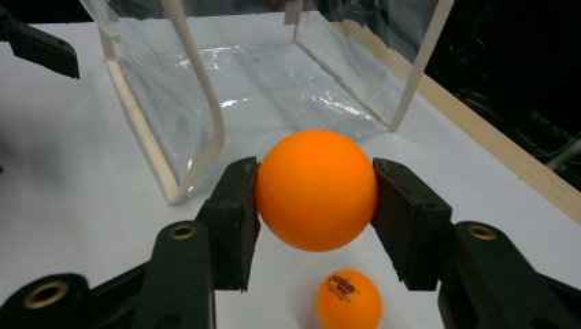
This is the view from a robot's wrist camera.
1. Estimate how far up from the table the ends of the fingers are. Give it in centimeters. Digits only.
11.7
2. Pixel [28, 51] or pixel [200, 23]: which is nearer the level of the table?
pixel [200, 23]
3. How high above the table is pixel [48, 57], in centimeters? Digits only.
7.7
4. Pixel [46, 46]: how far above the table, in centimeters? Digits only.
8.5
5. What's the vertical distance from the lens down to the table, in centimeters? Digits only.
20.3
